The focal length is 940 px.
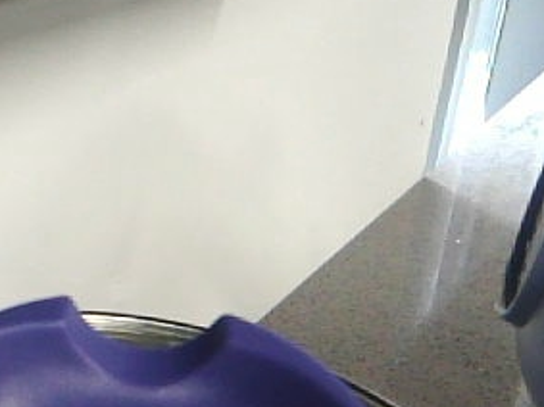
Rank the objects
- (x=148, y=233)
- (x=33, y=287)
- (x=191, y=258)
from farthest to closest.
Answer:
(x=191, y=258)
(x=148, y=233)
(x=33, y=287)

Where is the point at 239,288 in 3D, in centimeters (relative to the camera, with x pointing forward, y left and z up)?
(64.1, 2.2, -5.8)

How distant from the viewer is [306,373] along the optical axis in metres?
0.12

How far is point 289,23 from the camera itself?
58.4 centimetres

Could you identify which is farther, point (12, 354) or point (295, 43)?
point (295, 43)

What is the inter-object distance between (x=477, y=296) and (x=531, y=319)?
0.51m

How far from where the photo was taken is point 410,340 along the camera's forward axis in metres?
0.68

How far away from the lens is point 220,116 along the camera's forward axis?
541 millimetres

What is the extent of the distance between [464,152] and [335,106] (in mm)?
355

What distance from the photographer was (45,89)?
0.40 meters

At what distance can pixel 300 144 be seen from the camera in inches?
25.79

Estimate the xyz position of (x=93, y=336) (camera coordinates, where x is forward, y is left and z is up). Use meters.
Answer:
(0.125, 0.024, -0.018)

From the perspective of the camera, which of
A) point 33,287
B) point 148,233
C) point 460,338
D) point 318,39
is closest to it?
point 33,287

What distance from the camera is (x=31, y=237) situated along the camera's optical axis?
1.372ft

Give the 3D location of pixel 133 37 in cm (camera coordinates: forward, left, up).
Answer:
(44.4, 6.5, 7.8)

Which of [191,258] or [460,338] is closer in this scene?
[191,258]

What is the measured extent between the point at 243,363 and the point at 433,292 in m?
0.64

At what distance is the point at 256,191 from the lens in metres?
0.62

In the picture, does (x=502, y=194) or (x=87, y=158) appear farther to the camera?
(x=502, y=194)

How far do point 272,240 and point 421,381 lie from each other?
0.450ft

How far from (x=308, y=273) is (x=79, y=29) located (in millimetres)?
384

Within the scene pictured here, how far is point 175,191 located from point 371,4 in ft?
0.81

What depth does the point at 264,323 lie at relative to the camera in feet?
2.23
